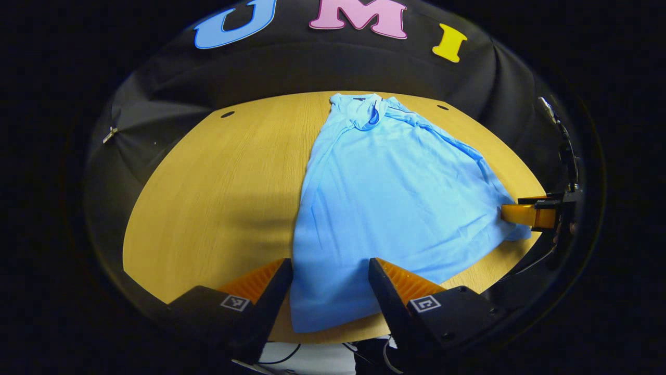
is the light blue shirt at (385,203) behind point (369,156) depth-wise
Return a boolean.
false
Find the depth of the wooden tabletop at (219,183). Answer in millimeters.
roughly 212 millimeters
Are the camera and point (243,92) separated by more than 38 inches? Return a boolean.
false
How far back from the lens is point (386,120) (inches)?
roughly 13.5 inches
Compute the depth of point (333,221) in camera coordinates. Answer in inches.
roughly 6.9 inches
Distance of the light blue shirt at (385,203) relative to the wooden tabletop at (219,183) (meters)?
roughly 0.239 meters
